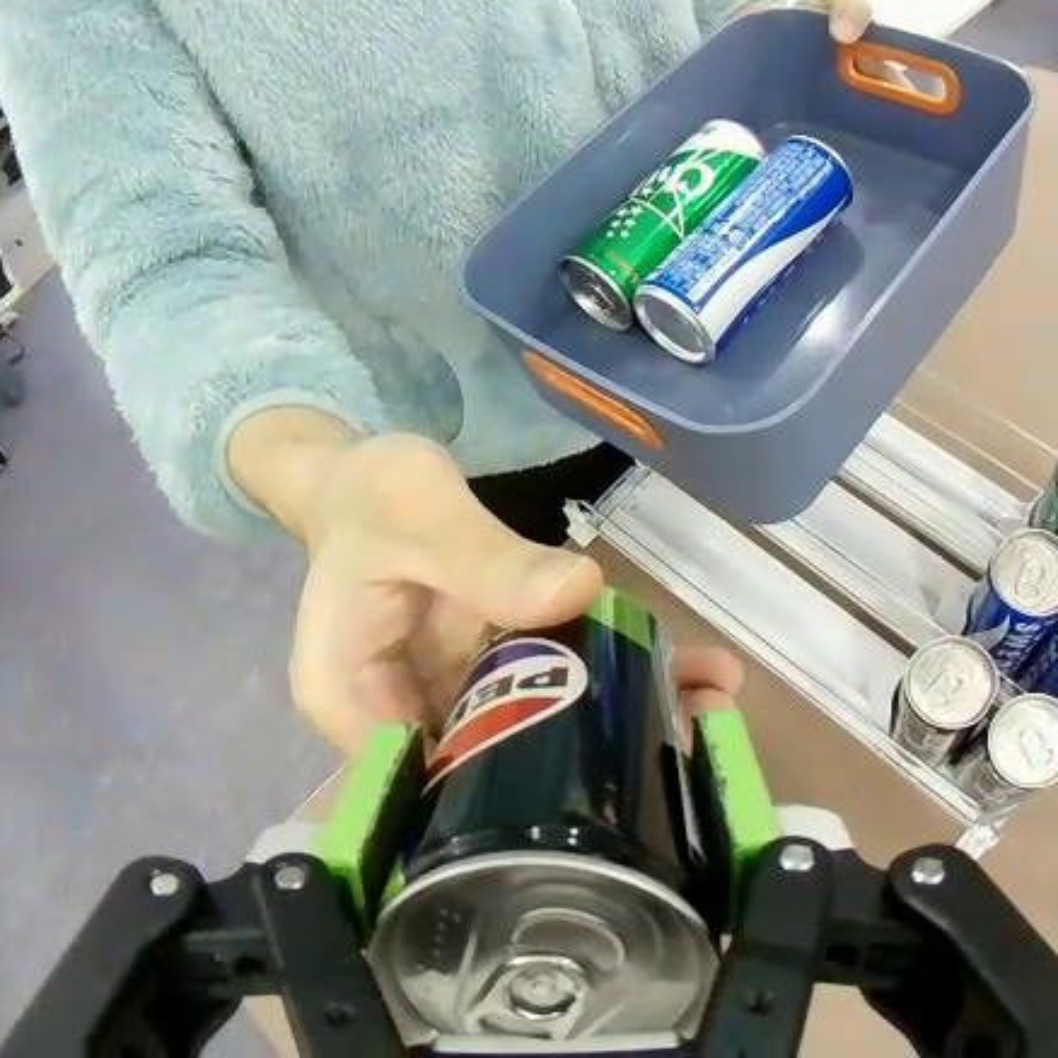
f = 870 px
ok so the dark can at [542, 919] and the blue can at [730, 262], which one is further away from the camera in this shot the blue can
